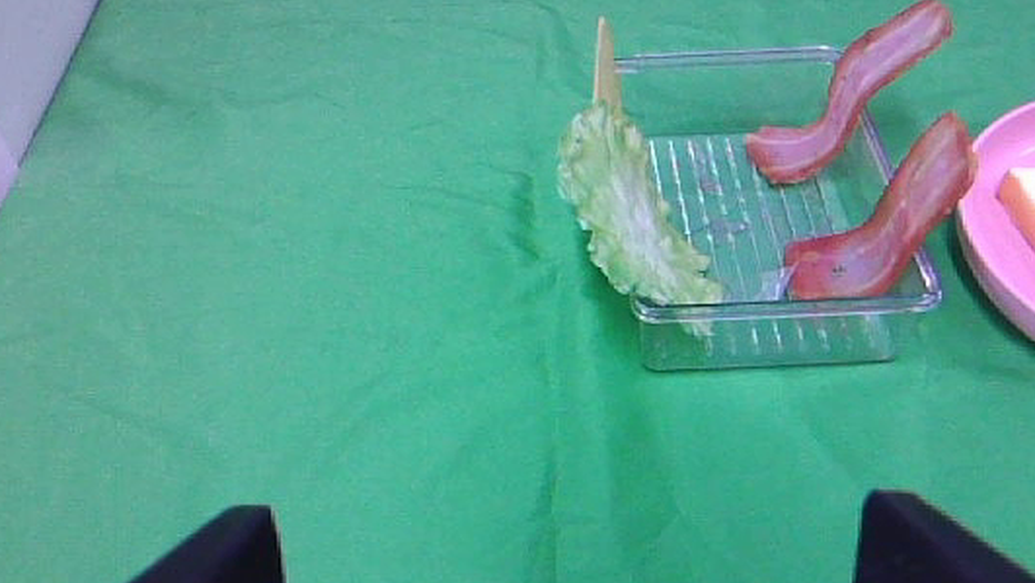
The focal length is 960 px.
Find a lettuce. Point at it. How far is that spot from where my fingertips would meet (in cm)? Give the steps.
Where the fingertips would meet: at (562, 564), depth ≈ 12.1 cm
Lettuce: at (642, 256), depth ≈ 42.5 cm
Forward = object depth - fingertip depth = 42.5 - 12.1 = 30.4 cm
Right of the fingertips ≈ 3.5 cm
Down from the fingertips ≈ -5.6 cm
Straight-line distance = sqrt(forward^2 + right^2 + down^2) = sqrt(30.4^2 + 3.5^2 + (-5.6)^2) = 31.1 cm
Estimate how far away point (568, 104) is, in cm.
58.6
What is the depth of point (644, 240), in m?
0.44
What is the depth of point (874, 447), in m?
0.42
